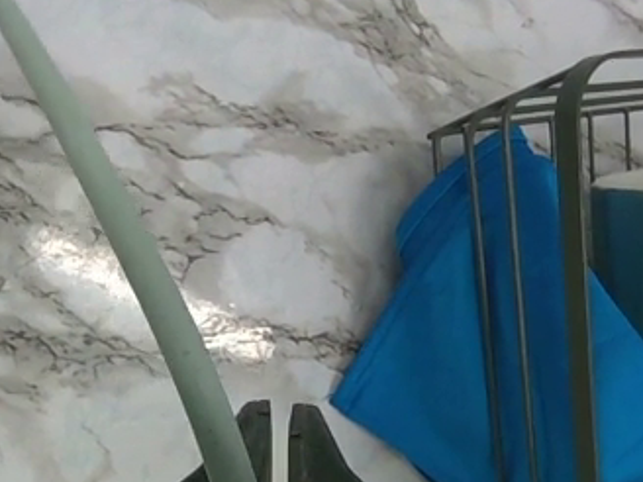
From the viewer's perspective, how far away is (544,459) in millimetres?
311

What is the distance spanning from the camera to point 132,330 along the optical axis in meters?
0.32

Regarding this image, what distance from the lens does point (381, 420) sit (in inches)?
14.22

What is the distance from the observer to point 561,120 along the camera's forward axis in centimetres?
26.3

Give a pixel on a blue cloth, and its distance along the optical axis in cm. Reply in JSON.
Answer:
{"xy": [612, 477], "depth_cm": 28.4}

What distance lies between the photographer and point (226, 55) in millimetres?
339

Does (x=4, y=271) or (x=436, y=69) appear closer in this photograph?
(x=4, y=271)

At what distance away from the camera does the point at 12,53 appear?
0.30m

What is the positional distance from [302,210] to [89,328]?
10.9 centimetres

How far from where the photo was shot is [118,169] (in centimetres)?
31.6

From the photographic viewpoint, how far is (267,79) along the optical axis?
34.8 centimetres

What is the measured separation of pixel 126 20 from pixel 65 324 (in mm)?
126

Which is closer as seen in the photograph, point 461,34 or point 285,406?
point 285,406

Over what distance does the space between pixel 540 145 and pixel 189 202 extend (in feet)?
0.65

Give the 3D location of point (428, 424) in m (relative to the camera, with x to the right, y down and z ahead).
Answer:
(0.049, 0.085, 0.354)

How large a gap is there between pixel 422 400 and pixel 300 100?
14.8cm

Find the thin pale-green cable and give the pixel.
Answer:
[114, 232]

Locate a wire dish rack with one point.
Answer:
(571, 183)

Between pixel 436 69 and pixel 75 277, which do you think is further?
pixel 436 69

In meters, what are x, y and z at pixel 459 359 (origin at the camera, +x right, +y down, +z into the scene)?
(0.061, 0.052, 0.337)
